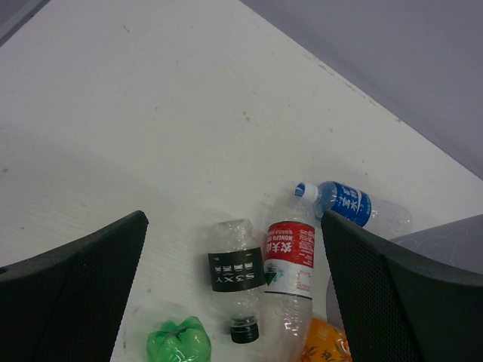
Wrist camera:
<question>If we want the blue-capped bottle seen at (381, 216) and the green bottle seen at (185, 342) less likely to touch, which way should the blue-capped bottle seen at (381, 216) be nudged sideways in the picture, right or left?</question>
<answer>Right.</answer>
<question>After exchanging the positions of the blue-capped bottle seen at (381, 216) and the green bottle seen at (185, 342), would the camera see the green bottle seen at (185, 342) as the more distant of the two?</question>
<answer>Yes.</answer>
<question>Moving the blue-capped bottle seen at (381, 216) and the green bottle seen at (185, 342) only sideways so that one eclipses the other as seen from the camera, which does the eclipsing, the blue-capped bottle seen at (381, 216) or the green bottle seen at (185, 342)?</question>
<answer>The green bottle.</answer>
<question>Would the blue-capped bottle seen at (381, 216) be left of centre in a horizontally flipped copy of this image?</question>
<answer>Yes.</answer>
